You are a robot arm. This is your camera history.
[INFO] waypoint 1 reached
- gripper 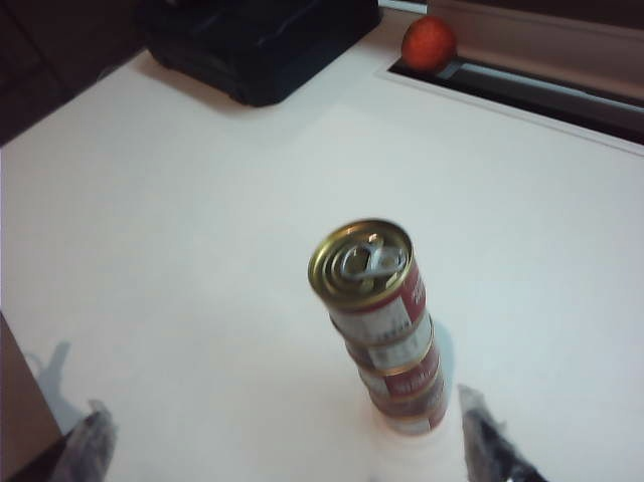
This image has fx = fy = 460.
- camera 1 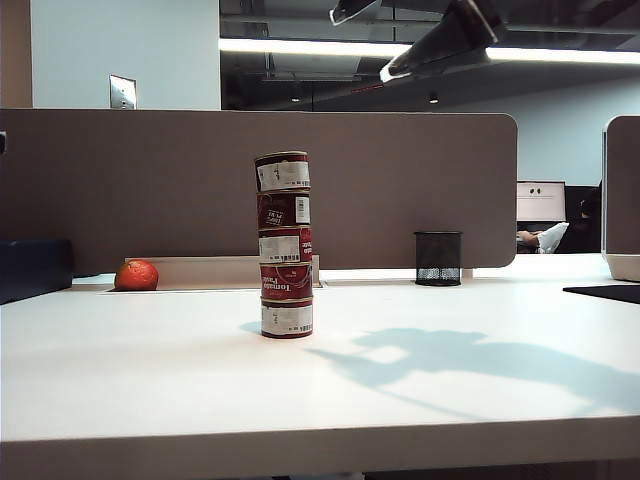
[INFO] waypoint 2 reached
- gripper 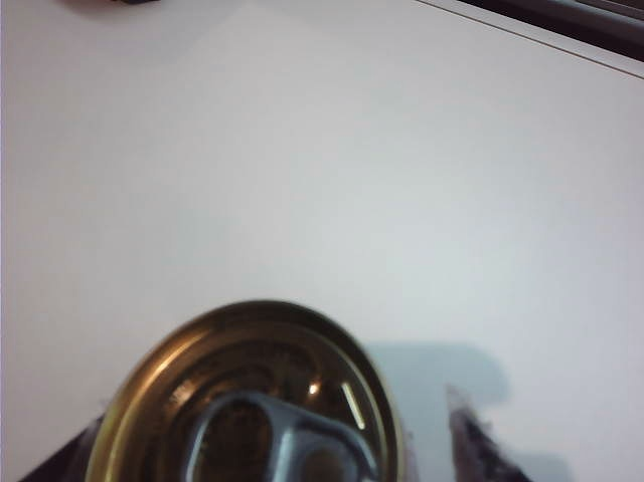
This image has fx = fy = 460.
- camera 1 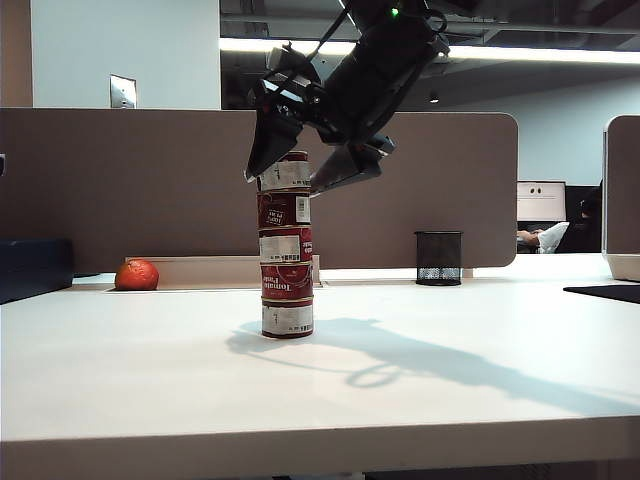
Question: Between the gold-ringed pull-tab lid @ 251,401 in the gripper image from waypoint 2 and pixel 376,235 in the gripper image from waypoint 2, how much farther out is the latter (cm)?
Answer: Approximately 21.6cm.

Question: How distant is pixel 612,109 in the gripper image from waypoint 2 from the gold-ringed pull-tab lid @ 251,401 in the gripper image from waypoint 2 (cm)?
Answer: Approximately 33.1cm.

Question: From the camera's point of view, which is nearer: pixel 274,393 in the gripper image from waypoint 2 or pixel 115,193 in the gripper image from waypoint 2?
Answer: Pixel 274,393 in the gripper image from waypoint 2 is the nearer one.

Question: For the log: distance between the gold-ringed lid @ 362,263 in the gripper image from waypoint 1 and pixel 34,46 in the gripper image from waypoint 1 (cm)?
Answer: Approximately 234.1cm.

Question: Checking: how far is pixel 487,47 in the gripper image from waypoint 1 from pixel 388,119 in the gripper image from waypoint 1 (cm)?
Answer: My estimate is 17.0cm.

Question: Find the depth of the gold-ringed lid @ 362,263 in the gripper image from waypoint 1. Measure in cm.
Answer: Approximately 22.6cm.

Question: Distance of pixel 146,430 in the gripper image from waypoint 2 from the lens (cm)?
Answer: About 8.2cm from the camera.

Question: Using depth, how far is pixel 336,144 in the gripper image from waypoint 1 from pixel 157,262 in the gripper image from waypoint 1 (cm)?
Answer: The distance is about 26.0cm.

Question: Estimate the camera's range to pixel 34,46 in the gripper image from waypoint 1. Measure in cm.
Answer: Roughly 198.4cm.

